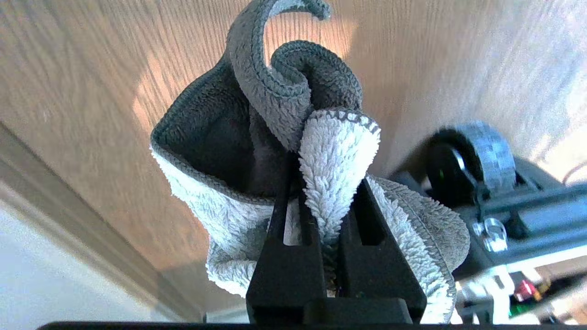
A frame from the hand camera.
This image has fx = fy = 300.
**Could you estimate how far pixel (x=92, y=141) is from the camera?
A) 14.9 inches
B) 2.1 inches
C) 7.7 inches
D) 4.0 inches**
A)

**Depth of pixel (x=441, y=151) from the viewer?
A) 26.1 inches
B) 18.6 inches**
B)

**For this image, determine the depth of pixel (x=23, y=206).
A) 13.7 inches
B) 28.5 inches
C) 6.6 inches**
A)

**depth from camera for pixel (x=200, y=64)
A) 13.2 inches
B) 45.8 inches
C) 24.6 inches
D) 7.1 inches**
A)

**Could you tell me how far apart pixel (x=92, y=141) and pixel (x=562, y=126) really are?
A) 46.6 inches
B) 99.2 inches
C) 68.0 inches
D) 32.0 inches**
D)

